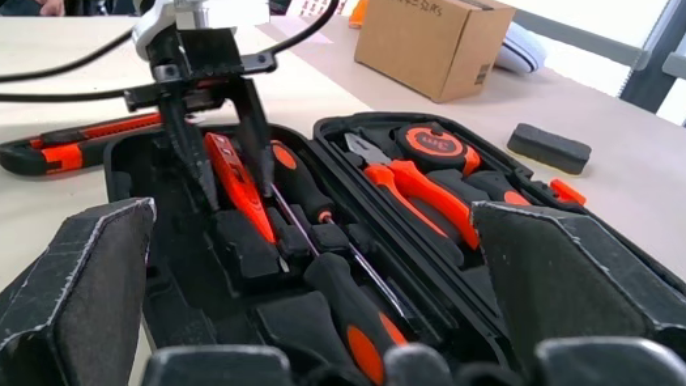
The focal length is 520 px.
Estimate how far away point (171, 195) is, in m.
0.316
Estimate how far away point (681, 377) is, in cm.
4.7
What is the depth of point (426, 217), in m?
0.313
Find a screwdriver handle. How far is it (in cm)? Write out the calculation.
Location: (293, 177)
Endpoints: (284, 193), (310, 173)
Span in pixels = √((310 - 284)² + (193 - 173)²) = 33 px
True span ≈ 2.1 cm
Depth = focal length × true span / span in pixels = 520 × 2.1 / 33 = 33.1 cm
